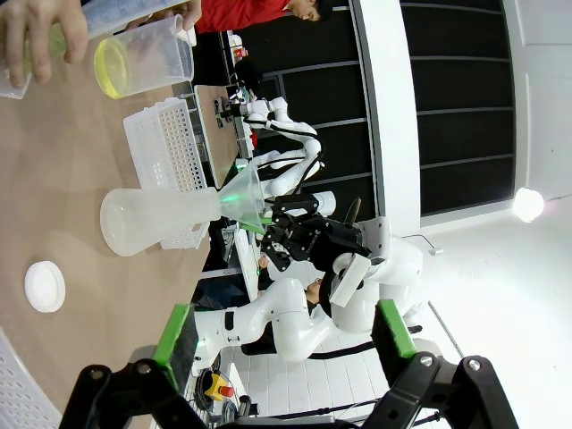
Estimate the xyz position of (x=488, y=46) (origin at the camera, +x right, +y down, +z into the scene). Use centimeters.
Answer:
(304.0, -261.2, 363.5)

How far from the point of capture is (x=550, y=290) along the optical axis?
9.336 ft

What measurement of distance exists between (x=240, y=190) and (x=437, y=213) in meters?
5.073

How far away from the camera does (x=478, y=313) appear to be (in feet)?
9.764

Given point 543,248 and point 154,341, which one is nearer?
point 154,341

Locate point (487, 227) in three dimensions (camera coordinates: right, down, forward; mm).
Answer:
(3182, 106, 4390)

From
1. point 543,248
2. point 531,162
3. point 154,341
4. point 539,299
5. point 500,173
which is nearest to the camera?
point 154,341

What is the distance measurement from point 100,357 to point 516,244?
4.962m

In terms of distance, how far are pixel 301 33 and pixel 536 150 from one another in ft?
12.861

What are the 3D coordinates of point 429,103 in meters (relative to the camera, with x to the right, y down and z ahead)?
(2.065, -1.681, 4.098)

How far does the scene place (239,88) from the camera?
3748 millimetres

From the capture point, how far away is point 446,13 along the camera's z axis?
349.7cm

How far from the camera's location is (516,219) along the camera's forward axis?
436.5cm

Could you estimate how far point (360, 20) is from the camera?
3733 mm

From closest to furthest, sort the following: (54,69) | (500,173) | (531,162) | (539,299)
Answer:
(54,69) < (539,299) < (531,162) < (500,173)

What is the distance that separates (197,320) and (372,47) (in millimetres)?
4211

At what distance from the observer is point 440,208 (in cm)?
480.8

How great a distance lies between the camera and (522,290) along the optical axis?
3.023 m

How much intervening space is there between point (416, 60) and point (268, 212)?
174.68 inches

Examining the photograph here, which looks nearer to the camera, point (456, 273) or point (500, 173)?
point (456, 273)

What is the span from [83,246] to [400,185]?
187.89 inches

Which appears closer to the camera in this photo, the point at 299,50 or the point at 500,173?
the point at 299,50

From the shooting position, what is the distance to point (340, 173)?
4.835 meters
